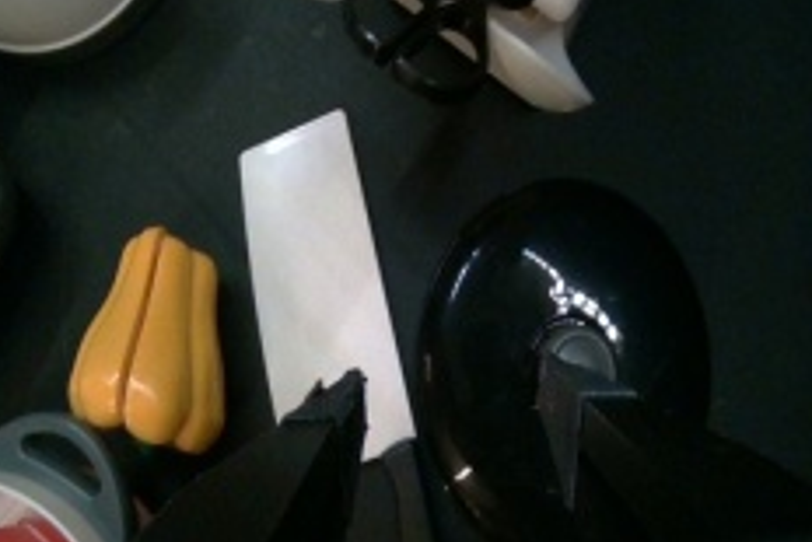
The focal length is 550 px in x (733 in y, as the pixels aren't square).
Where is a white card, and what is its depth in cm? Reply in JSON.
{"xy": [327, 246], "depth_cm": 21.8}
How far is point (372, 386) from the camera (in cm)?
21.3
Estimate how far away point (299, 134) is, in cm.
22.1
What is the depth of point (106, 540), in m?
0.168
